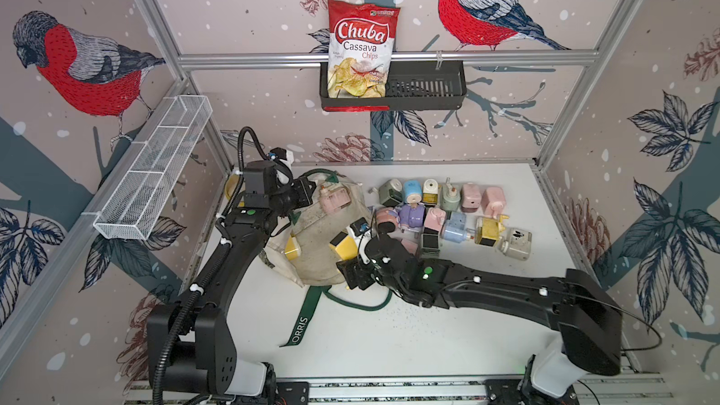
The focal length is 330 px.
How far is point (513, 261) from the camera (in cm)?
97.5
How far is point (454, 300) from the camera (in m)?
0.550
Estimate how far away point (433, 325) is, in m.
0.859
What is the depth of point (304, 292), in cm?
91.0
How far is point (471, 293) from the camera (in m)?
0.532
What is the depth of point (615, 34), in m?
0.876
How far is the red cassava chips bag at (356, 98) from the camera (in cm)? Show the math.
Actual span ≈ 15.8 cm
Endpoints: (328, 98), (385, 98)
Span in pixels = 385 - 328 = 57 px
Depth = focal length × actual span / span in pixels = 330 × 15.8 / 57 = 91.5 cm
